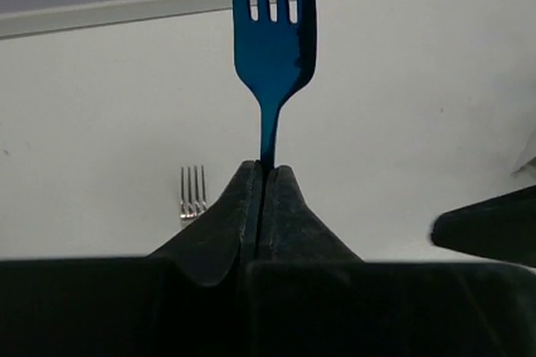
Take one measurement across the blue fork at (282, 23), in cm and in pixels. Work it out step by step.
Real span ≈ 2.4 cm
Edge pixels: (234, 26), (315, 21)
Apparent span = √((315 - 234)² + (26 - 21)²) = 81 px
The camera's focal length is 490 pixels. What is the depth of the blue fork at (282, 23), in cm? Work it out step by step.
Depth = focal length · real span / apparent span = 490 · 2.4 / 81 = 14.5 cm
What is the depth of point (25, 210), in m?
0.437
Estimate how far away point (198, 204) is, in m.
0.468
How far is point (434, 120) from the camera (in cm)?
56.9
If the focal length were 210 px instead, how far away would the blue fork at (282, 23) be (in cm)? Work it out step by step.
Depth = focal length · real span / apparent span = 210 · 2.4 / 81 = 6.2 cm
